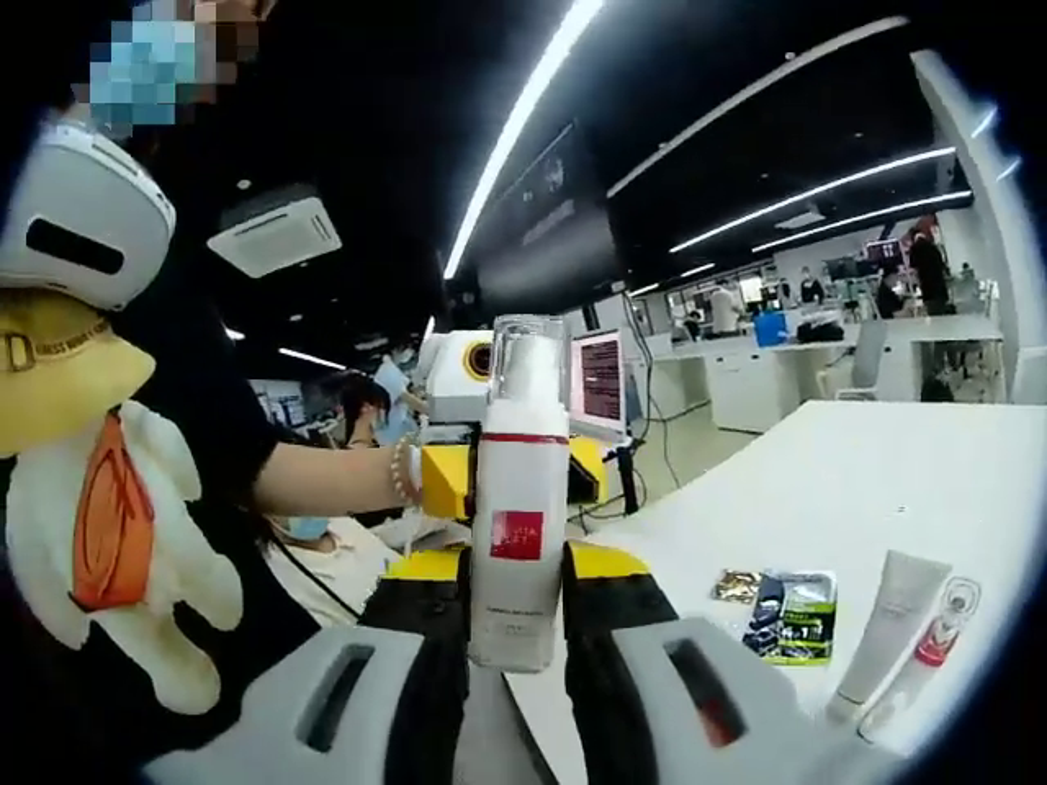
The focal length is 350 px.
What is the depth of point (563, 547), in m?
0.104
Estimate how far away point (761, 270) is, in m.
4.589
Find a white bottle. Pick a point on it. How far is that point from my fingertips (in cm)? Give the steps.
Where the fingertips would meet: pixel (548, 534), depth ≈ 12.8 cm
White bottle: pixel (525, 450), depth ≈ 10.2 cm
Forward = object depth − fingertip depth = 10.2 − 12.8 = -2.6 cm
Right of the fingertips ≈ -0.9 cm
Down from the fingertips ≈ -3.8 cm
Straight-line distance = √(forward² + right² + down²) = √((-2.6)² + (-0.9)² + (-3.8)²) = 4.7 cm
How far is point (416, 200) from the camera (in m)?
2.659
